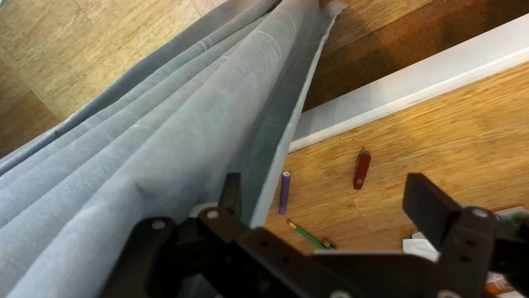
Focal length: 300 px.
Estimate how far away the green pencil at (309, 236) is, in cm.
78.1
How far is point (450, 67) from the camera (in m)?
0.529
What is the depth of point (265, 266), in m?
0.082
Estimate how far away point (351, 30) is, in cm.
116.0
